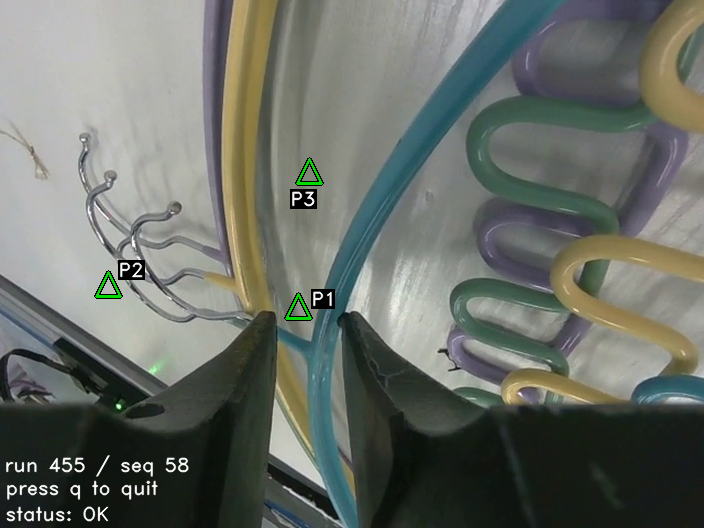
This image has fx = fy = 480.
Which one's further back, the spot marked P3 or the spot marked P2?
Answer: the spot marked P2
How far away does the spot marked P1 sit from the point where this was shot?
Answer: roughly 7.7 inches
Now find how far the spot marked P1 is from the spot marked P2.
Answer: roughly 6.3 inches
